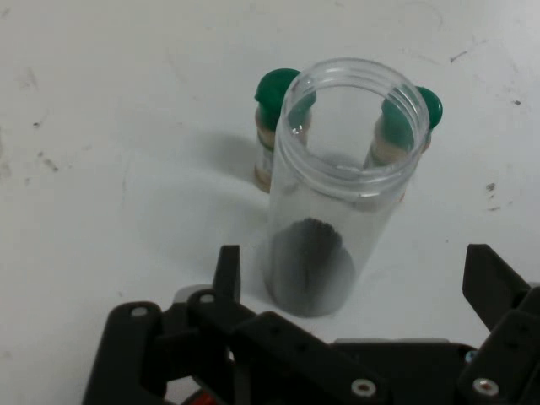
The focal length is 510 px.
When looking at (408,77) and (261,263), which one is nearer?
(261,263)

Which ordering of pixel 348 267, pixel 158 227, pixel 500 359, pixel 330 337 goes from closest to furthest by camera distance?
pixel 500 359 → pixel 348 267 → pixel 330 337 → pixel 158 227

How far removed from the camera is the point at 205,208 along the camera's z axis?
0.391 metres

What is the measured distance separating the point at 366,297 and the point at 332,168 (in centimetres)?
17.4

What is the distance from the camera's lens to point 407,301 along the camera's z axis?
0.359 metres

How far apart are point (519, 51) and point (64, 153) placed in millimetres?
418

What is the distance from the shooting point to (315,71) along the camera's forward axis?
0.227 metres

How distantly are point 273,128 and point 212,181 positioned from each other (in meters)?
0.092

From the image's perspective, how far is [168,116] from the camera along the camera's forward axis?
434 millimetres

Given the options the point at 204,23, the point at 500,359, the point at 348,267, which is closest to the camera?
the point at 500,359

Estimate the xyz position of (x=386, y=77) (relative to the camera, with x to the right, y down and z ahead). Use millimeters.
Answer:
(52, -56, 229)

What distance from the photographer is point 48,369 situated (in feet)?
1.076

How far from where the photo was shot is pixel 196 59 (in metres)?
0.468

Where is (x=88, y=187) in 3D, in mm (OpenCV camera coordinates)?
(-141, -11, 397)

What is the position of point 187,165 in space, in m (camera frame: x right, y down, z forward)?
(-0.067, -0.029, 0.410)

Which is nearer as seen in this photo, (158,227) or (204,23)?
(158,227)

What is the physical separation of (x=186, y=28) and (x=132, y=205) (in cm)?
19.6

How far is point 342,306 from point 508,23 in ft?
1.121

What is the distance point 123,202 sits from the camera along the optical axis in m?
0.391

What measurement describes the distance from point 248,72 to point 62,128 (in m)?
0.167

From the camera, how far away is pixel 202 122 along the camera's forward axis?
1.419 feet

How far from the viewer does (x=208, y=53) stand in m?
0.472

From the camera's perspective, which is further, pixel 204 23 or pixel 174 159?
pixel 204 23
